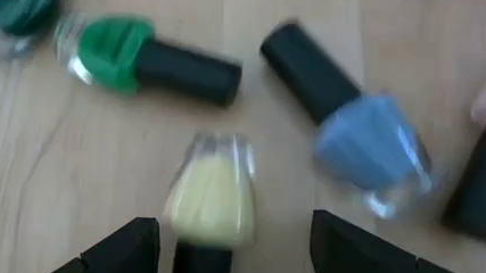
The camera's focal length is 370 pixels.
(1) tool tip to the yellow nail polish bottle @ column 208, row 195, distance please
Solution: Around 2.4 centimetres
